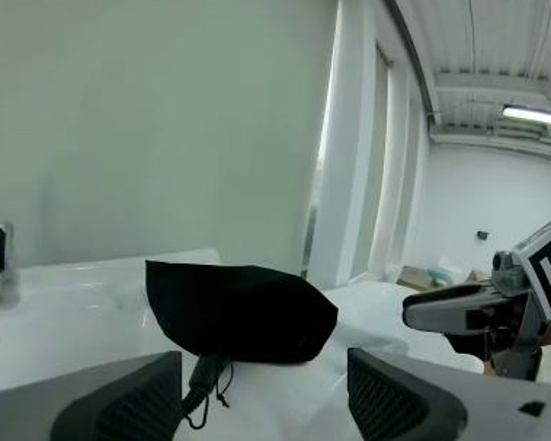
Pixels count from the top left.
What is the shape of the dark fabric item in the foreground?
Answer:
It is elongated, with a wide, angular left end and a rounded, tapering right end.
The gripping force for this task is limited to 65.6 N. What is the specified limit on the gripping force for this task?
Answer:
65.6 N
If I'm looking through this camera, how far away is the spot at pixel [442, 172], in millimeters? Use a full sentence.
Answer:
The spot at pixel [442, 172] is at a depth of 3377 mm.
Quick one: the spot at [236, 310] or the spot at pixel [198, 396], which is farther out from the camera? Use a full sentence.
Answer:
Depth comparison of the spot at pixel [198, 396] and the spot at [236, 310]: the farther is the spot at [236, 310].
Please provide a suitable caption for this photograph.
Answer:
A black fabric item with a cord lies on a white surface in front of a robotic gripper.
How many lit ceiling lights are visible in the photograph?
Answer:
One ceiling light.
